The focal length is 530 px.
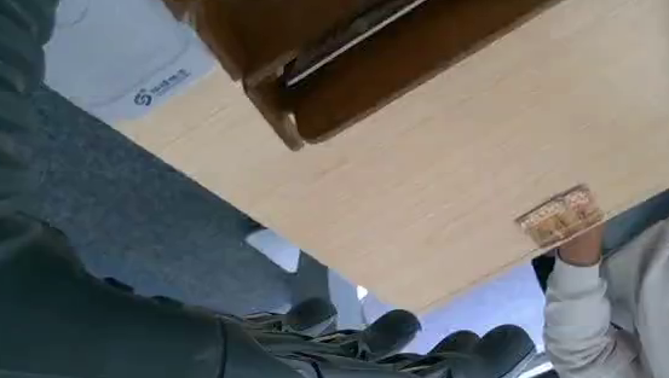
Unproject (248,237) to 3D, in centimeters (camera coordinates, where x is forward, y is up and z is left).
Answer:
(166.0, -15.2, 26.2)

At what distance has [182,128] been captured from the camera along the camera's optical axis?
1.168 ft

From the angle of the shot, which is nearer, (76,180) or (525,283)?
(76,180)

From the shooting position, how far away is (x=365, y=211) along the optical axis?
46.7cm

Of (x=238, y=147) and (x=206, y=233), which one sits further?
(x=206, y=233)

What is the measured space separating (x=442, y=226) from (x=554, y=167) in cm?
12.1

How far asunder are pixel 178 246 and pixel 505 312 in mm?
1702

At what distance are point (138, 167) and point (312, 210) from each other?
1.089m

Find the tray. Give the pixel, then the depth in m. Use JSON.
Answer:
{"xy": [276, 112], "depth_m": 0.201}

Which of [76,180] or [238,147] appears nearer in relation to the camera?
[238,147]

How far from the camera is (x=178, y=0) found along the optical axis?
18.5cm

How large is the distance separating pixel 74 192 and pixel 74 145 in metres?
0.172

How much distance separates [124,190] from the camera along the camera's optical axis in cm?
147.4

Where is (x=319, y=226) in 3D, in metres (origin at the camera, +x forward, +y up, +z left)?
(0.469, -0.034, 0.012)

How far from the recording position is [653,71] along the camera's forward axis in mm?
397

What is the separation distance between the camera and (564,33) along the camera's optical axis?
0.351 meters

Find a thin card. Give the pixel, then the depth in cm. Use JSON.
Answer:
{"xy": [365, 25], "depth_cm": 17.7}

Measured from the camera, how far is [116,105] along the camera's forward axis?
0.304m

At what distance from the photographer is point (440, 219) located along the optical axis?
19.72 inches
